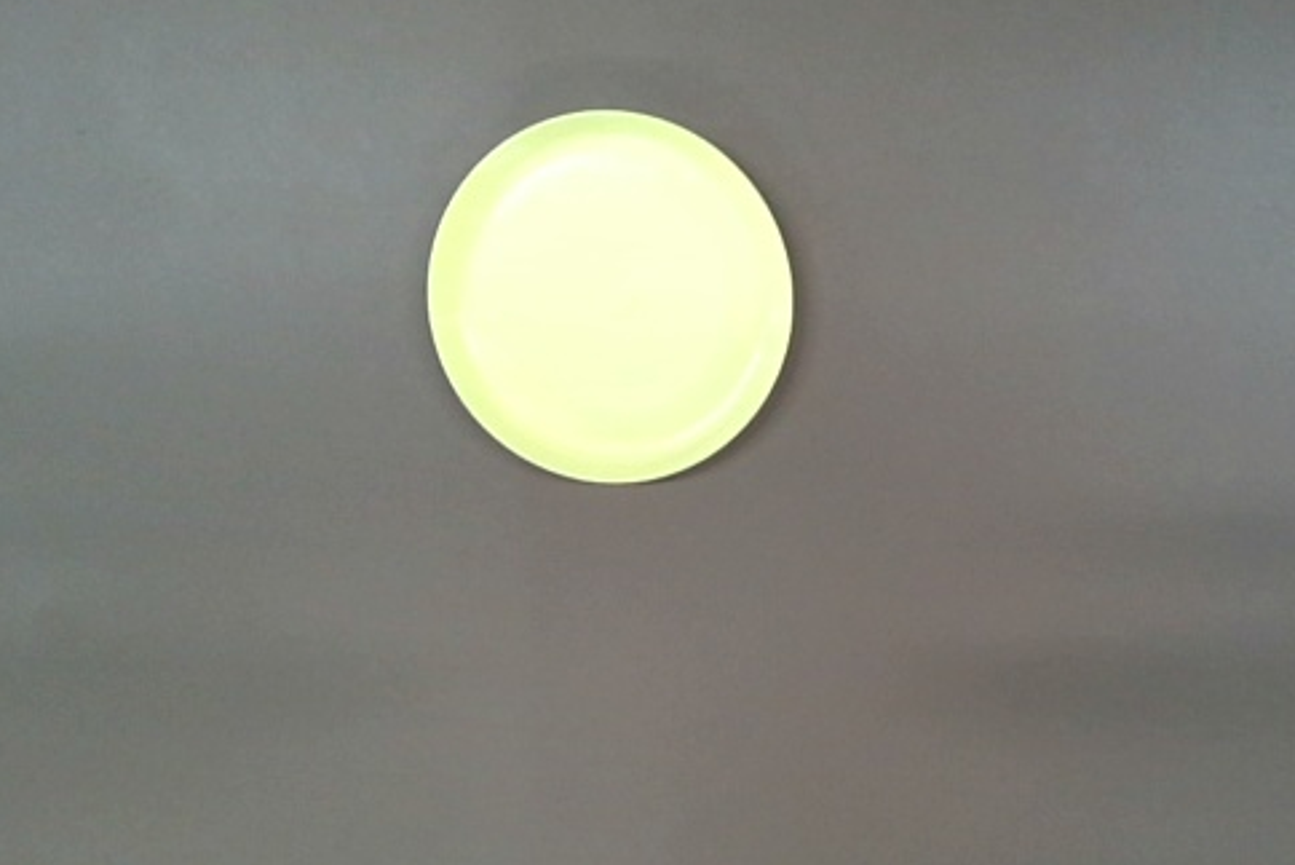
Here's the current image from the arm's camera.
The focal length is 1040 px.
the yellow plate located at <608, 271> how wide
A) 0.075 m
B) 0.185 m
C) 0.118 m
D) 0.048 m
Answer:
B) 0.185 m
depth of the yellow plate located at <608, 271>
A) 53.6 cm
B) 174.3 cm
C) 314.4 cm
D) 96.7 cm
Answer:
A) 53.6 cm
